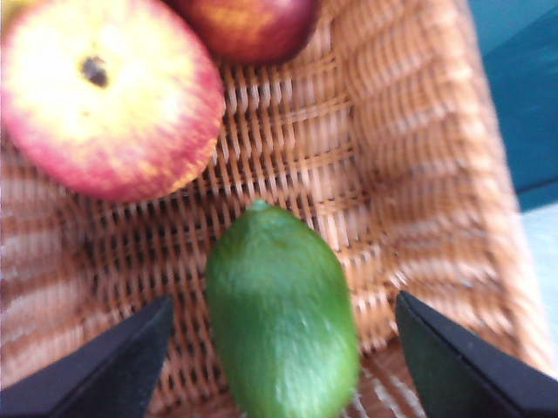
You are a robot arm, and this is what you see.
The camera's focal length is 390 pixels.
> State whether the red apple at pixel (113, 104) appears left or right of the gripper.
left
> State whether the wicker basket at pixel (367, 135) appears left or right of the gripper.
right
> How far forward along the tool axis does the wicker basket sit relative to the gripper's fingertips (mm)?
83
> the dark-green avocado less than 30mm from the end effector fingertips
Yes.
> Would the hand remain short of the red apple at pixel (113, 104) following a 30mm forward move along its axis?
No.
> In the eye-in-hand camera, how far vertically is the wicker basket from the gripper's approach line (mm)? Use signs: + is up.
+38
> In the picture from the camera on the wrist, what's the up/down difference between the red apple at pixel (113, 104) and the gripper's direction line (mm)? Positive means up.
+59
